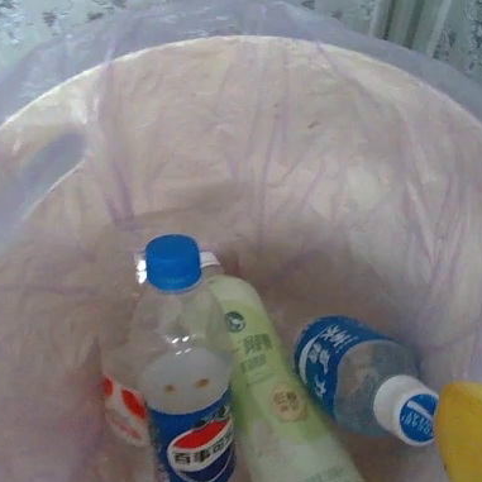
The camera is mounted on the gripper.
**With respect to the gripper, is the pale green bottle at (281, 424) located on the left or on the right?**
right

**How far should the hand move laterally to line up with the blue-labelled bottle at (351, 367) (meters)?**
0.095 meters to the right

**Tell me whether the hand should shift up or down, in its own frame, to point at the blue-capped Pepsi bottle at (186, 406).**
down

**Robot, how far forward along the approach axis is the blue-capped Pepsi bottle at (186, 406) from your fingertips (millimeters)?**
139 millimeters

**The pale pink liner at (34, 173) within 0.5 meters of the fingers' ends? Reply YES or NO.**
YES

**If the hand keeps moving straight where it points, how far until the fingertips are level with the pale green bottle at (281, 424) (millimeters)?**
153 millimeters

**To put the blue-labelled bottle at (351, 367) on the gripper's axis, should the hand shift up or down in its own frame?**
down

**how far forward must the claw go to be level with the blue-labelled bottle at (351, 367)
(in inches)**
6.1 inches

